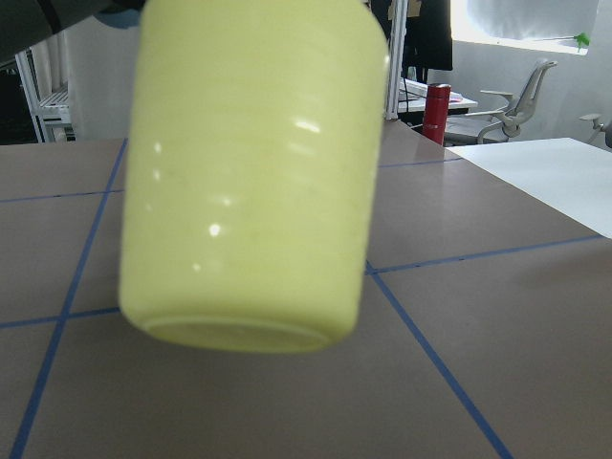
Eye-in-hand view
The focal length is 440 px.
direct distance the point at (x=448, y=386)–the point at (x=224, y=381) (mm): 221
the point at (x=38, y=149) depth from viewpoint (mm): 1128
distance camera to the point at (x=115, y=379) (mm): 445
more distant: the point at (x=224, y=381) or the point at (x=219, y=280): point at (x=224, y=381)
